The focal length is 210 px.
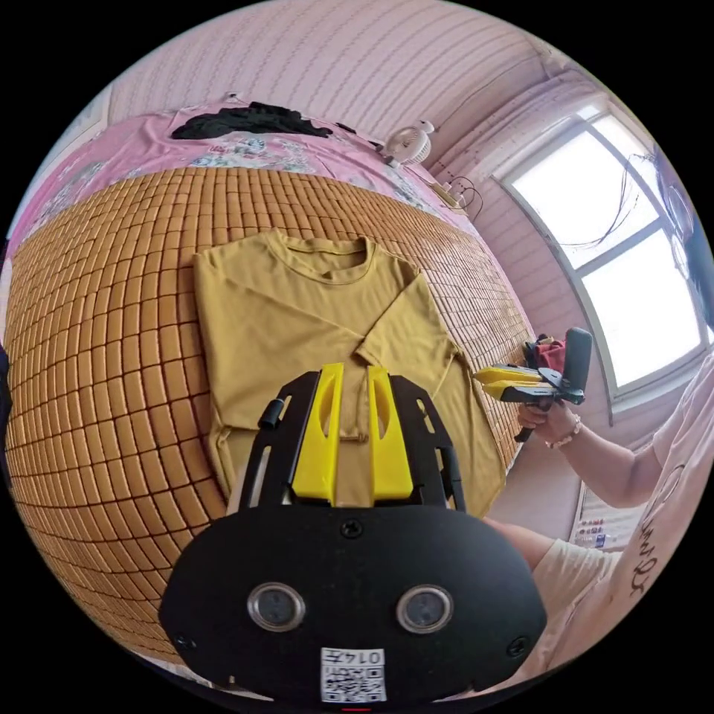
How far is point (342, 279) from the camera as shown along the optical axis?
363mm

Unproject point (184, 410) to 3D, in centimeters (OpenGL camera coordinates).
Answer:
(-19.7, -5.1, -18.4)

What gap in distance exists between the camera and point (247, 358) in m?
0.244

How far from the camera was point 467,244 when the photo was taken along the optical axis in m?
0.925

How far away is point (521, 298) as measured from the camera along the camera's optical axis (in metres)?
1.582

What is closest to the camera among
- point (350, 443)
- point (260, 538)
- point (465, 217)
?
point (260, 538)

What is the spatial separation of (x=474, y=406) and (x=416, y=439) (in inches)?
17.64

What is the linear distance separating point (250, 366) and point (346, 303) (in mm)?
195

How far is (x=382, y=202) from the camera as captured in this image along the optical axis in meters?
0.597

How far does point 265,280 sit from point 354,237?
0.843ft

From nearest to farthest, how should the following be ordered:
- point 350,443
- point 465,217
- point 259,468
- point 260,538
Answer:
1. point 260,538
2. point 259,468
3. point 350,443
4. point 465,217

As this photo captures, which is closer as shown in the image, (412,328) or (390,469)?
(390,469)

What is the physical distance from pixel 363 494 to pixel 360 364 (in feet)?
0.636

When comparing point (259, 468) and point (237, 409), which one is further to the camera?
point (237, 409)

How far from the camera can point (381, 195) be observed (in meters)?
0.619

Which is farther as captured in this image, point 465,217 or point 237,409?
point 465,217

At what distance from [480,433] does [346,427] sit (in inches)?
13.71

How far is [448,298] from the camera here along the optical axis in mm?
559

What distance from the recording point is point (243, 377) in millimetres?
234

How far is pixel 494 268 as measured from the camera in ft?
3.438

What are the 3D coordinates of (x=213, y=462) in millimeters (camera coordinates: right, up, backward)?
(-162, -108, -184)

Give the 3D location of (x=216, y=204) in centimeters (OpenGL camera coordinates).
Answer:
(-28.6, 32.0, -28.3)

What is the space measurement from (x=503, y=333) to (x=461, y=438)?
578 millimetres
